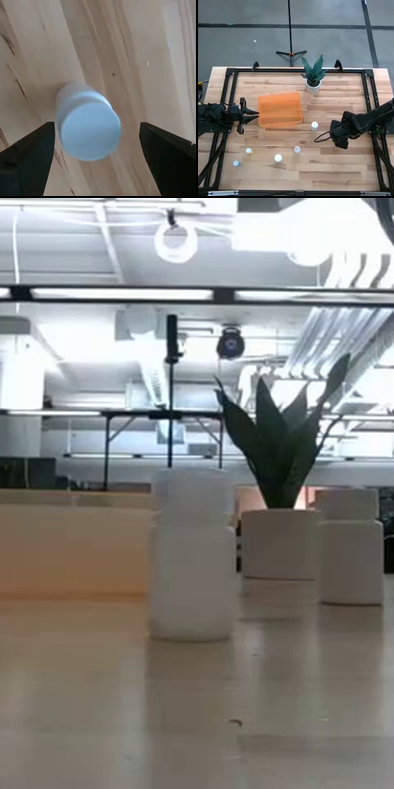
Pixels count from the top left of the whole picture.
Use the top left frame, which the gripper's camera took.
I'd like to know the vertical offset, gripper frame, from my fingers' line to the sixth @ (86, 126). Answer in millimetres.
Answer: 7 millimetres up.
Compute the lateral displacement of the sixth @ (86, 126) from the center of the fingertips. Answer in millimetres.
Answer: 8 millimetres left.
